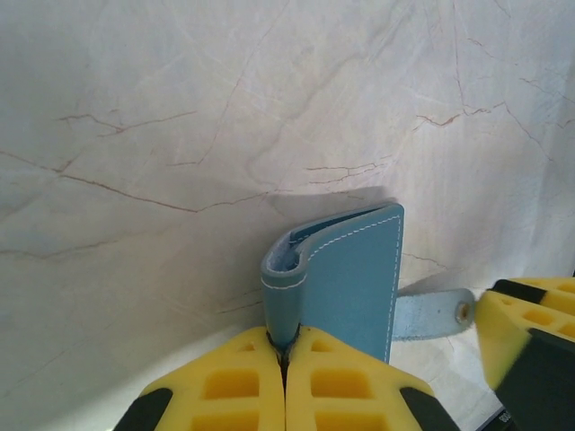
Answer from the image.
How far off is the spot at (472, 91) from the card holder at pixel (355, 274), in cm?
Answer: approx. 9.5 cm
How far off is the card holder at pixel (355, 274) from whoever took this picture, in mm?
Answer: approx. 118 mm
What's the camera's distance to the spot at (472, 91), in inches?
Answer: approx. 5.8 in
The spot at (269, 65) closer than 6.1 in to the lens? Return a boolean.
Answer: true
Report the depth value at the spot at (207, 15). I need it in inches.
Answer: approx. 3.0 in
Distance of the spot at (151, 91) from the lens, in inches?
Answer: approx. 2.9 in
